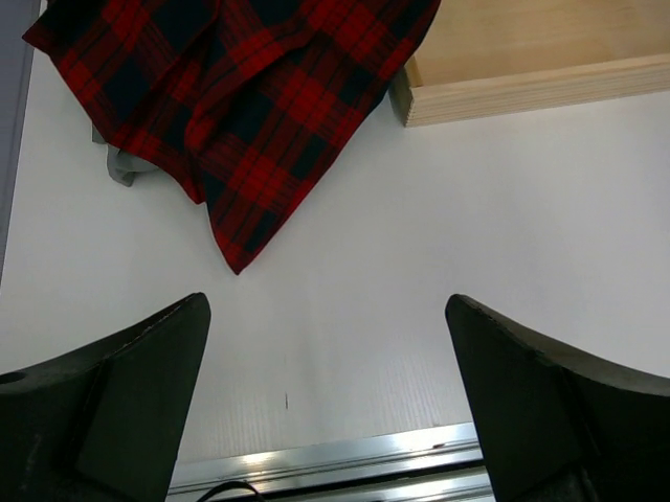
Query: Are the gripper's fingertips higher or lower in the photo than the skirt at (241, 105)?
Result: lower
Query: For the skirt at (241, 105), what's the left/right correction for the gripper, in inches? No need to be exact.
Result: left by 3 inches
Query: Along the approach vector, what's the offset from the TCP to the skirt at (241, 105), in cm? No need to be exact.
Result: 24 centimetres
